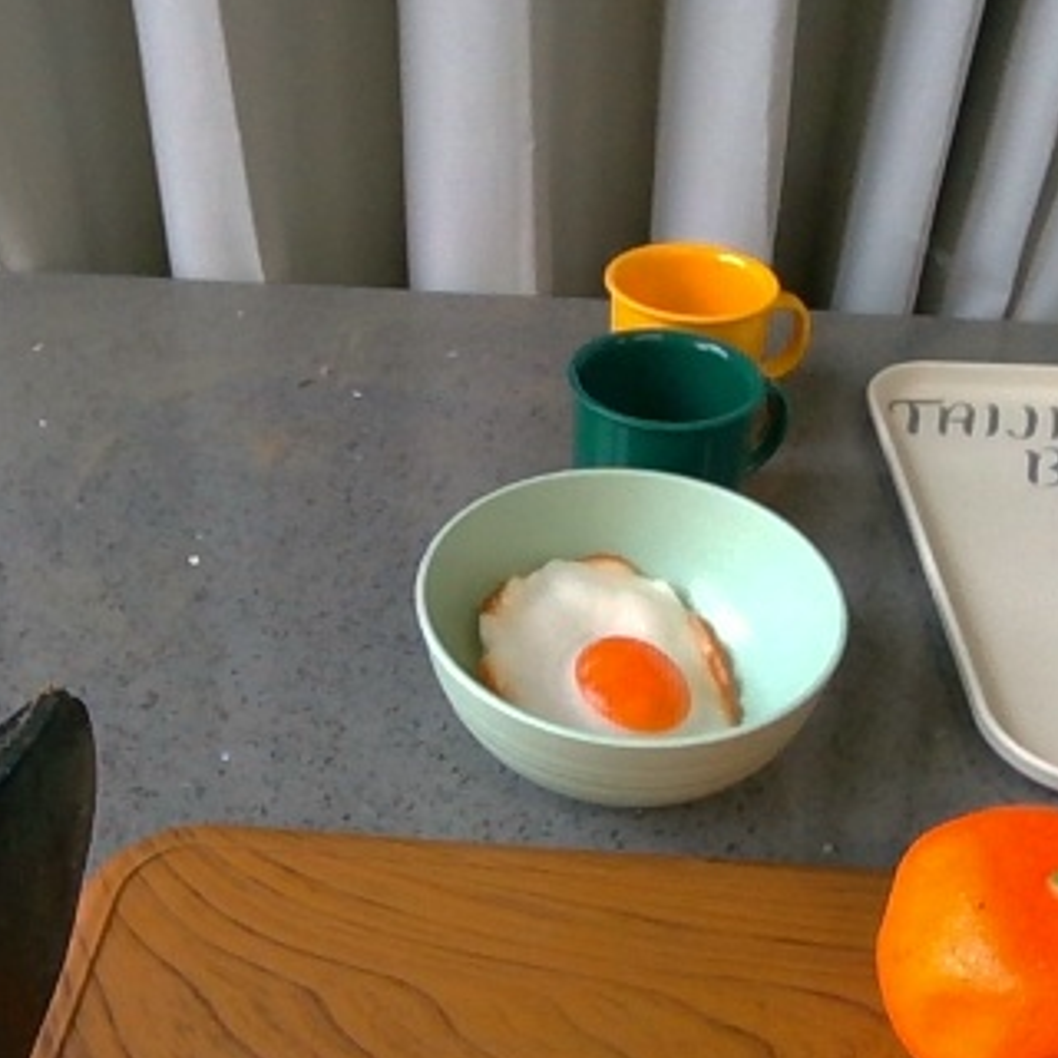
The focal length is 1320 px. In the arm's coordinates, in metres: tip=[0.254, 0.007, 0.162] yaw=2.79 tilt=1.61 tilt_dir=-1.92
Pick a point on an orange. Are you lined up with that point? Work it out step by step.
Orange: pixel (1043, 976)
Where the gripper would land if lowered straight down: below the picture
Offset right in the picture ≈ 0.112 m
Offset up in the picture ≈ 0.115 m
Picture right, in the arm's axes = (cos(yaw), sin(yaw)) = (cos(2.79), sin(2.79)) = (-0.939, 0.344)
Picture up, in the arm's axes = (-sin(yaw), cos(yaw)) = (-0.344, -0.939)
Move = offset right · picture right + offset up · picture up = 0.112 · (-0.939, 0.344) + 0.115 · (-0.344, -0.939) = (-0.145, -0.069) m
New position = tip + move = (0.254, 0.007) + (-0.145, -0.069) = (0.109, -0.062) m
Length of the move = √((-0.145)² + (-0.069)²) = 0.161 m
Lined up (within 0.02 m)? 0.161 ≥ 0.02, so no
